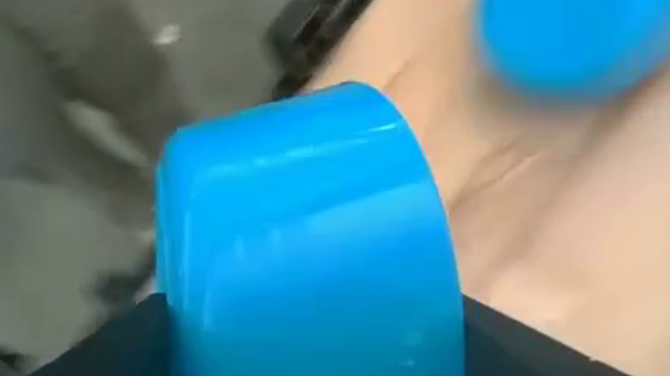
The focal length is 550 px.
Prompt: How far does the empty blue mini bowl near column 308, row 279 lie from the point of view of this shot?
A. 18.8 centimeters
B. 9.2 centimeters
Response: B.

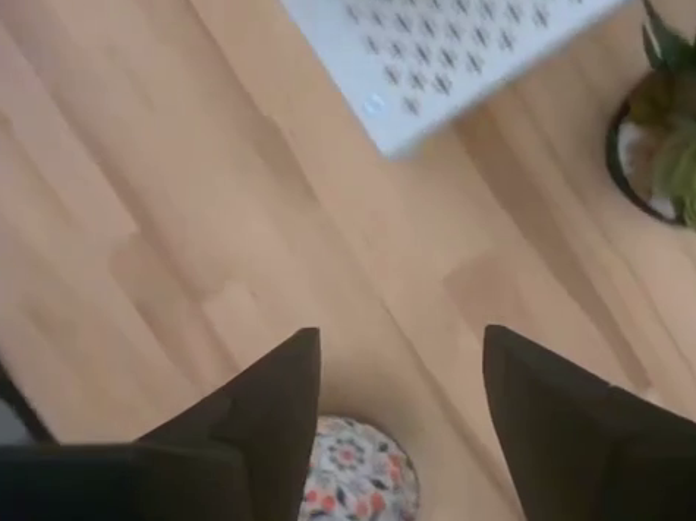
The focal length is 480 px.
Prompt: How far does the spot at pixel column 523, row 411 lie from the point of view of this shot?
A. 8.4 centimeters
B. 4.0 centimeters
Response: A.

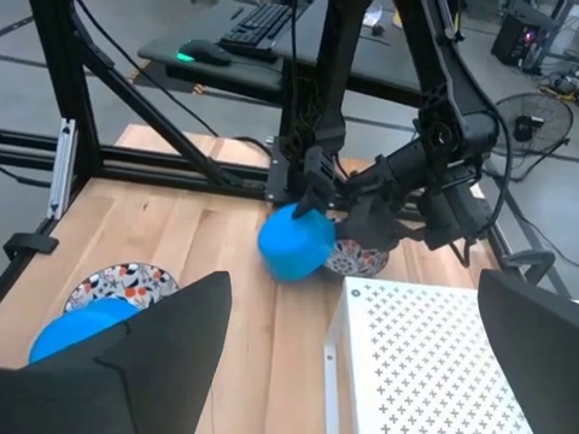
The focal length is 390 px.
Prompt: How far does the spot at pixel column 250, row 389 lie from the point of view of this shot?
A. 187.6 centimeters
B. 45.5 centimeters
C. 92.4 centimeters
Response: B.

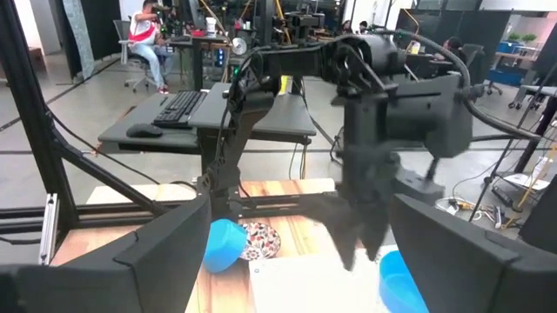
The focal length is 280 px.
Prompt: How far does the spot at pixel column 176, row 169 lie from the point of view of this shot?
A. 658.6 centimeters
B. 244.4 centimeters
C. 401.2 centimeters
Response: B.

